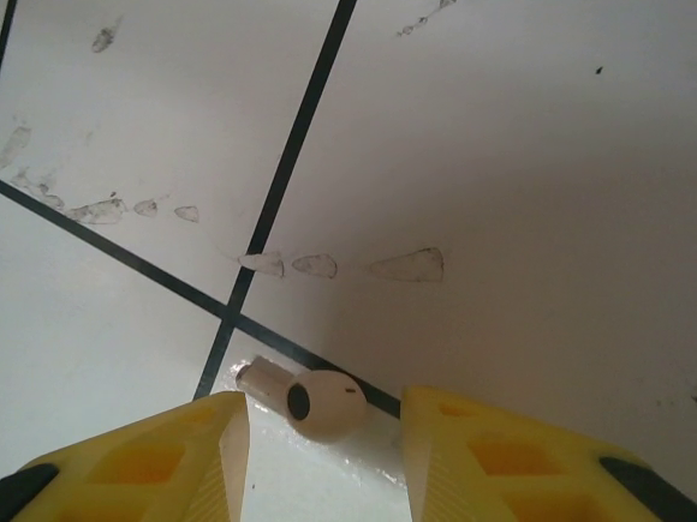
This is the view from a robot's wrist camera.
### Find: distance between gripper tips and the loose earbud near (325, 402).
2 millimeters

